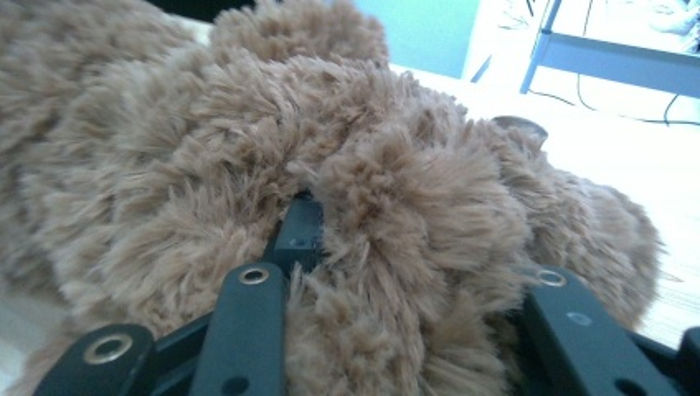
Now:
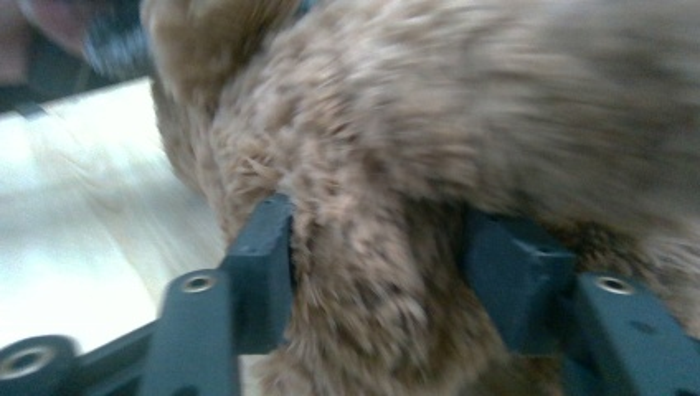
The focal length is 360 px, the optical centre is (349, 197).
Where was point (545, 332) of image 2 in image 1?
moved
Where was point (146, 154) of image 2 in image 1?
out of view
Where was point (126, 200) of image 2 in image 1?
out of view
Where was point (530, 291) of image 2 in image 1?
moved
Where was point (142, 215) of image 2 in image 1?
out of view
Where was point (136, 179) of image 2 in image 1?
out of view
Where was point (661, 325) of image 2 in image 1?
on the gripper
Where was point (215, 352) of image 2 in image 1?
on the gripper
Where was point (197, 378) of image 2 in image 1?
on the gripper
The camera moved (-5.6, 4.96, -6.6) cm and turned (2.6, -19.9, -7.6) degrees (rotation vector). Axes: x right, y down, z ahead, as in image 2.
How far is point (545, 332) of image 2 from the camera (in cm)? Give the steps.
In image 1: it moved, so can't triangulate
Depth by eye ≈ 7.0 cm
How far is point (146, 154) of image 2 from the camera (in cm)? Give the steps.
In image 1: out of view, so can't triangulate
Depth by eye ≈ 31.2 cm
